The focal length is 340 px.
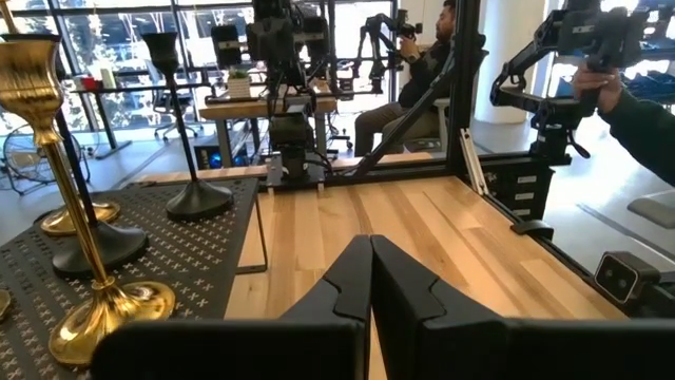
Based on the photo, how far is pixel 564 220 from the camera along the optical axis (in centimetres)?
252.4

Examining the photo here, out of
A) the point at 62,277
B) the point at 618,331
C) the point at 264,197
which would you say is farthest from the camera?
the point at 264,197

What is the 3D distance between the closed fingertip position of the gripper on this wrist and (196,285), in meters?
0.189

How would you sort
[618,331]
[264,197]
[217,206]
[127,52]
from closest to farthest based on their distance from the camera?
[618,331], [217,206], [264,197], [127,52]

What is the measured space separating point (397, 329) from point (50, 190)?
4144mm

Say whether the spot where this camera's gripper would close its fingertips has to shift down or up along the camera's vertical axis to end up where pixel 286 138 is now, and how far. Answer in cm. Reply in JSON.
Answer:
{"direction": "up", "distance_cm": 13.9}

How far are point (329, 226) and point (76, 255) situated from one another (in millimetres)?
407

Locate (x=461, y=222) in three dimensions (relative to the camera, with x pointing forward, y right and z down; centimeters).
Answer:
(62.3, 22.2, 5.2)

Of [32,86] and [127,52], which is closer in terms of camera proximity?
[32,86]

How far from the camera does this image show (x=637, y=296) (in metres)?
0.382

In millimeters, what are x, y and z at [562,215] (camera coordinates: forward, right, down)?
(2576, 1694, 168)

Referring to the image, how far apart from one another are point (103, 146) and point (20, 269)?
4982 mm

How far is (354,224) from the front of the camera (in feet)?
2.092

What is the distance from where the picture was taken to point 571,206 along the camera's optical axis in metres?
2.713

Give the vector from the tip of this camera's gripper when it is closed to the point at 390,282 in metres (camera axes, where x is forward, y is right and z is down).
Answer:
(-0.034, 0.001, 0.000)

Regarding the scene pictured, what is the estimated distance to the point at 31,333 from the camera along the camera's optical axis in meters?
0.215

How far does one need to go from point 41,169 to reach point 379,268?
14.658 ft

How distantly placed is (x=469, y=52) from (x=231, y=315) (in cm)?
70.8

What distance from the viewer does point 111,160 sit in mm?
3799

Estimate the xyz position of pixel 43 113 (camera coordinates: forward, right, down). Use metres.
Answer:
(0.166, -0.145, -0.039)

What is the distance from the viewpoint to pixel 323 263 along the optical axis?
0.525m

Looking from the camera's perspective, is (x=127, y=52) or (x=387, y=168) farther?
(x=127, y=52)

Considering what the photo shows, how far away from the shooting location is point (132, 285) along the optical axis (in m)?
0.248

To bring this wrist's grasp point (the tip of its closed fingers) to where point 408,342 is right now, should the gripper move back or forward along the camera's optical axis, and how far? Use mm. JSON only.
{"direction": "back", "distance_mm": 45}

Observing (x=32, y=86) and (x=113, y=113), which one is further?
(x=113, y=113)

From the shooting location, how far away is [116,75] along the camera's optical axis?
4234 millimetres

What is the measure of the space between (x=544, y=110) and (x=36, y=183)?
428.1 centimetres
